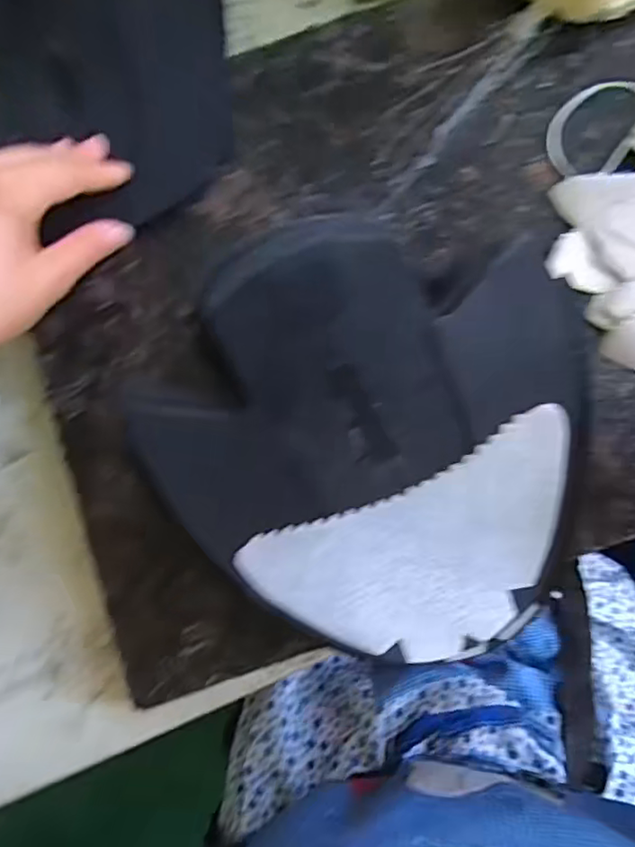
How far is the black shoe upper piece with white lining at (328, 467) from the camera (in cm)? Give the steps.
Edges: (127, 434), (587, 434)
Actual size: about 20.0 cm
Size in pixels = 587 - 127 = 460 px
Focal length: about 580 px
Depth = focal length * actual size / size in pixels = 580 * 20.0 / 460 = 25.2 cm
